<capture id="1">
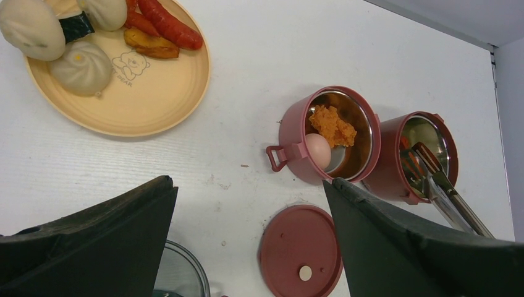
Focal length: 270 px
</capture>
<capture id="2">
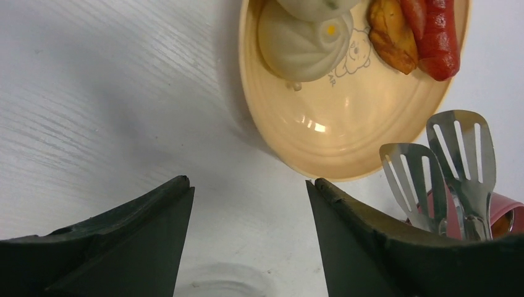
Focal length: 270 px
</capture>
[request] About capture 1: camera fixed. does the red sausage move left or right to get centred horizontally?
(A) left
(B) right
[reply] (B) right
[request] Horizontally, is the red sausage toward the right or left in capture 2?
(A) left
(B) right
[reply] (B) right
